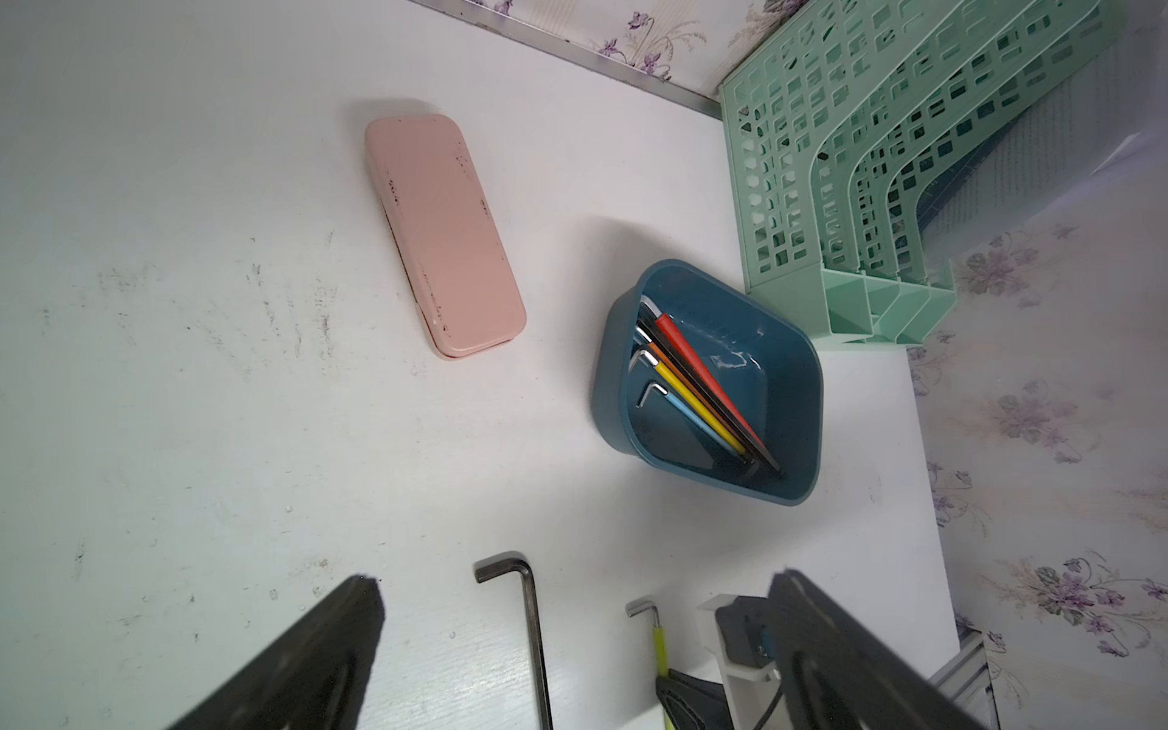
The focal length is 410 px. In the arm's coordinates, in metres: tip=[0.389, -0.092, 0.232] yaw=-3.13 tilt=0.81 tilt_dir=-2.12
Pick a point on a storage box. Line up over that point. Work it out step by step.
Storage box: pixel (800, 410)
Spot straight below the gripper: (424, 495)
Error right in the picture ~ 0.360 m
Error up in the picture ~ 0.063 m
Picture right, in the arm's axes = (cos(yaw), sin(yaw)) = (cos(-3.13), sin(-3.13)) = (-1.000, -0.012)
Picture up, in the arm's axes = (-sin(yaw), cos(yaw)) = (0.012, -1.000)
Move = error right * picture right + error up * picture up = 0.360 * (-1.000, -0.012) + 0.063 * (0.012, -1.000) = (-0.359, -0.067) m
New position = tip + move = (0.389, -0.092) + (-0.359, -0.067) = (0.030, -0.159) m
Length of the move = sqrt((-0.359)**2 + (-0.067)**2) = 0.365 m
Lined up before the move (within 0.02 m)? 0.365 >= 0.02, so no
